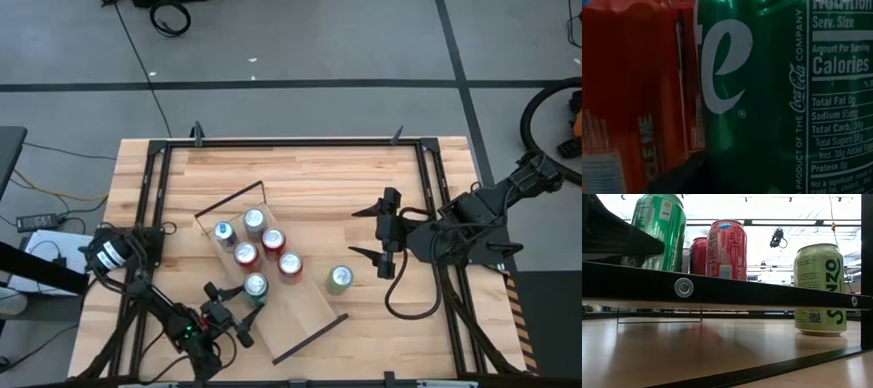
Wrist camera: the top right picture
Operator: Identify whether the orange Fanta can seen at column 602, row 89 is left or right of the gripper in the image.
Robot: Left.
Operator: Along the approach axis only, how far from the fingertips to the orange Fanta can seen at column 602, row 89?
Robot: Around 1.1 cm.
